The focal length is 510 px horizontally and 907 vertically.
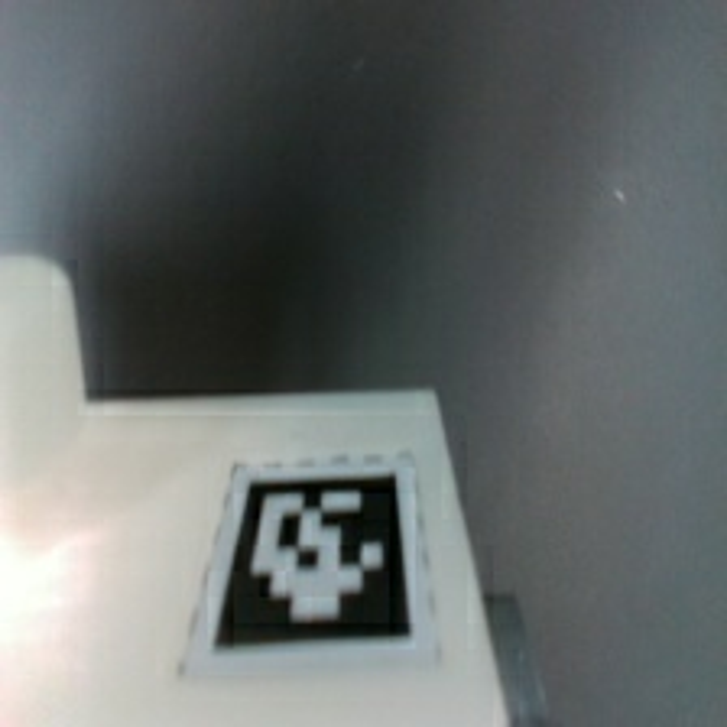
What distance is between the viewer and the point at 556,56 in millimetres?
126

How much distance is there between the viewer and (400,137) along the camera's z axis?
0.407 feet

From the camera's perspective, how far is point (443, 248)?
5.13 inches

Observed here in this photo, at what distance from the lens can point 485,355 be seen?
0.14 metres

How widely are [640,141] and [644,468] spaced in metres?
0.05

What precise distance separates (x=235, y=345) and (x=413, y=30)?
2.40 inches

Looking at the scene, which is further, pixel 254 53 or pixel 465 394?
pixel 465 394

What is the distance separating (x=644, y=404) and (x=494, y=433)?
4.4 cm

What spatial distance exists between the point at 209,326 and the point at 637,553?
0.13 meters

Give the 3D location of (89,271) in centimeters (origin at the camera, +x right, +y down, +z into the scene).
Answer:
(-6.5, -1.1, 12.1)

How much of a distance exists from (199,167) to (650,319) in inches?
4.74

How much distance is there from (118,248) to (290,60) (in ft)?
0.15

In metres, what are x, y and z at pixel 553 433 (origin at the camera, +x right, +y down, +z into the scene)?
(0.052, 0.012, 0.144)

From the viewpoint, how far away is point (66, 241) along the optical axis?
119mm

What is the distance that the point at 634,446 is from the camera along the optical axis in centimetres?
14.8

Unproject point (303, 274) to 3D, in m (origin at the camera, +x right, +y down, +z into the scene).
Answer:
(-0.016, -0.012, 0.127)

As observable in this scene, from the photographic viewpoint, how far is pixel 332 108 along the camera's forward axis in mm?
121

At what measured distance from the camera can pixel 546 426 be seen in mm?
143

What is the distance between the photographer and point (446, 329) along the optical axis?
134 millimetres
